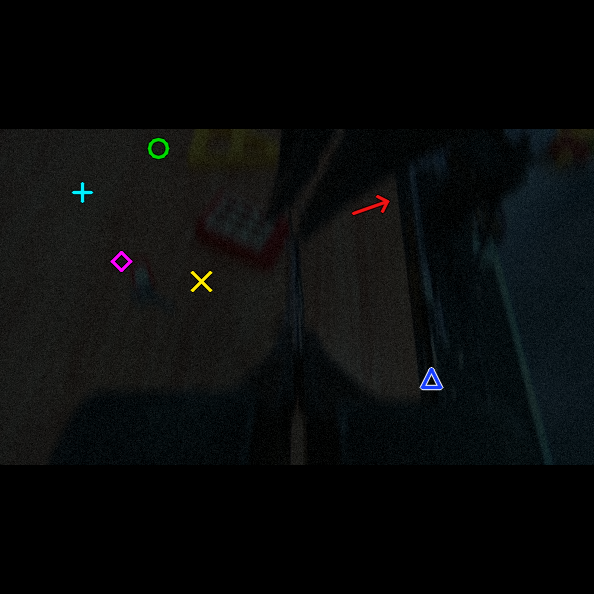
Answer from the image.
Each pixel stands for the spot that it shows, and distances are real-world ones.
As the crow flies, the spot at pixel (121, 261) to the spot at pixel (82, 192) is 120 mm.
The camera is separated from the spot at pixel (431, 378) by 360 mm.
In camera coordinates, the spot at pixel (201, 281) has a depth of 358 mm.
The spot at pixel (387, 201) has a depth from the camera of 467 mm.
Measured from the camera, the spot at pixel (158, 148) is 436 mm away.
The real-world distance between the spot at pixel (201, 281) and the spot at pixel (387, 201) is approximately 303 mm.
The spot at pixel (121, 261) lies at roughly 351 mm from the camera.
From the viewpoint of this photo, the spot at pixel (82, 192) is 382 mm away.
